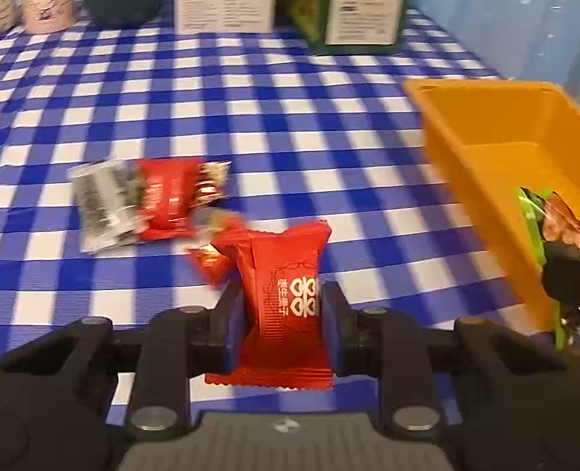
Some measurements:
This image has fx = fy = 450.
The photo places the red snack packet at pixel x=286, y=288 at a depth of 148 millimeters.
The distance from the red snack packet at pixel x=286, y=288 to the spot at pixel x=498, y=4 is 925 millimeters.
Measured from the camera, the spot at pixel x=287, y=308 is 144 millimeters away.
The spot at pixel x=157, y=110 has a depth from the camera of 423 millimeters.
